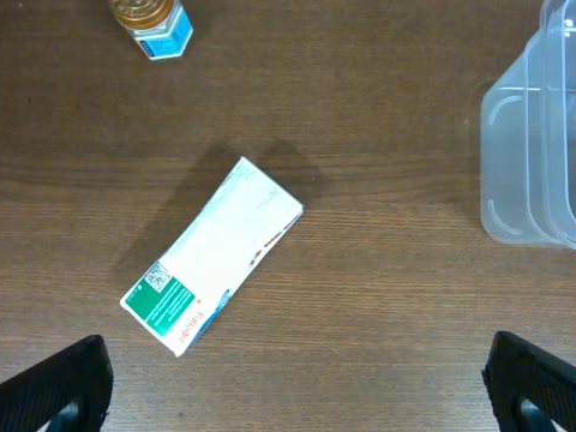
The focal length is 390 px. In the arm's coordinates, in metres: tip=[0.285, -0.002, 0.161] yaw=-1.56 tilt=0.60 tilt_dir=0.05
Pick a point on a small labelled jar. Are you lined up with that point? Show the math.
Small labelled jar: at (155, 23)
Where the gripper would land, going straight down: (305, 303)
Error right in the image ≈ -0.098 m
Error up in the image ≈ 0.180 m
Image right, in the arm's axes = (cos(yaw), sin(yaw)) = (cos(-1.56), sin(-1.56)) = (0.011, -1.000)
Image up, in the arm's axes = (-sin(yaw), cos(yaw)) = (1.000, 0.011)
Move = error right * image right + error up * image up = -0.098 * (0.011, -1.000) + 0.180 * (1.000, 0.011) = (0.179, 0.100) m
Target = tip + move = (0.285, -0.002) + (0.179, 0.100) = (0.464, 0.098) m
Length of the move = sqrt(0.179^2 + 0.100^2) = 0.205 m
Lined up (within 0.02 m)? 0.205 >= 0.02, so no
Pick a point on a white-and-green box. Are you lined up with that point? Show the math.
White-and-green box: at (185, 288)
Where the gripper would land, going straight down: (305, 303)
Error right in the image ≈ -0.072 m
Error up in the image ≈ 0.011 m
Image right, in the arm's axes = (cos(yaw), sin(yaw)) = (cos(-1.56), sin(-1.56)) = (0.011, -1.000)
Image up, in the arm's axes = (-sin(yaw), cos(yaw)) = (1.000, 0.011)
Move = error right * image right + error up * image up = -0.072 * (0.011, -1.000) + 0.011 * (1.000, 0.011) = (0.010, 0.072) m
Target = tip + move = (0.285, -0.002) + (0.010, 0.072) = (0.295, 0.070) m
Length of the move = sqrt(0.010^2 + 0.072^2) = 0.073 m
Lined up (within 0.02 m)? 0.073 >= 0.02, so no
